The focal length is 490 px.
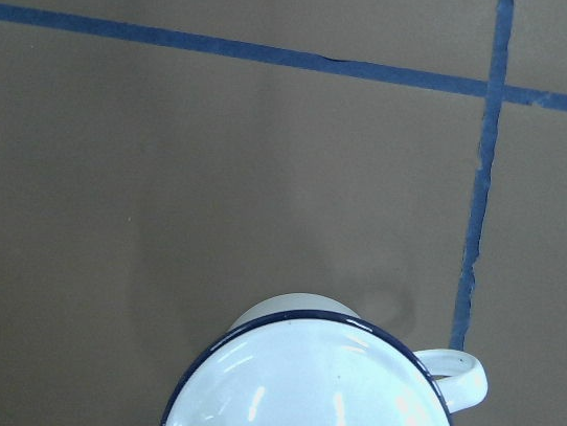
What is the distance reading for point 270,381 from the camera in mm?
176

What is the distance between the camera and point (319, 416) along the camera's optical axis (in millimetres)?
171

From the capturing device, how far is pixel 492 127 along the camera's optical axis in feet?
0.921

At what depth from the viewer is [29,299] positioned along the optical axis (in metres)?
0.280

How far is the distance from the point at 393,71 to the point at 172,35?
0.131 meters

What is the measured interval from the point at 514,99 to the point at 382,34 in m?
0.086

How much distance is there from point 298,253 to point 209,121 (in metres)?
0.092

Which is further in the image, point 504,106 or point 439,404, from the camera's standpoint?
point 504,106

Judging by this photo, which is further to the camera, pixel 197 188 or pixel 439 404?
pixel 197 188

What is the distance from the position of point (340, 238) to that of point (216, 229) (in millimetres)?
72

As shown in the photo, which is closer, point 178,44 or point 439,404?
point 439,404

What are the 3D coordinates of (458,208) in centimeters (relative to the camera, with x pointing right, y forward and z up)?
(10.1, 28.0, 0.2)

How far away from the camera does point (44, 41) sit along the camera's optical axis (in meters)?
0.284

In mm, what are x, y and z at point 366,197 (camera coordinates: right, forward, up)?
(48, 280, 9)

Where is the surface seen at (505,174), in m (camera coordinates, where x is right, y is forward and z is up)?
(0.129, 0.280, 0.022)

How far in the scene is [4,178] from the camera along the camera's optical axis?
0.282 meters

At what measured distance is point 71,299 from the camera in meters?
0.280

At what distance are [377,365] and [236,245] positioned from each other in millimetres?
126

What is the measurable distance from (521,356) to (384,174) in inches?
5.18

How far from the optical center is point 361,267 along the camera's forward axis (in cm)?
28.0

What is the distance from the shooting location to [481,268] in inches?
10.99
